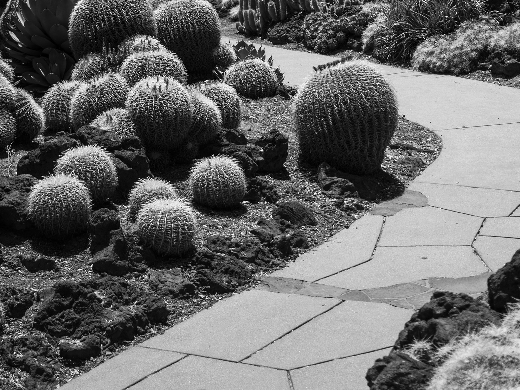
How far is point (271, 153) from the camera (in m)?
6.242
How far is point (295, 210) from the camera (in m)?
5.555
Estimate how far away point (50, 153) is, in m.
5.719
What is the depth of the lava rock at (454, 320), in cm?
272.1
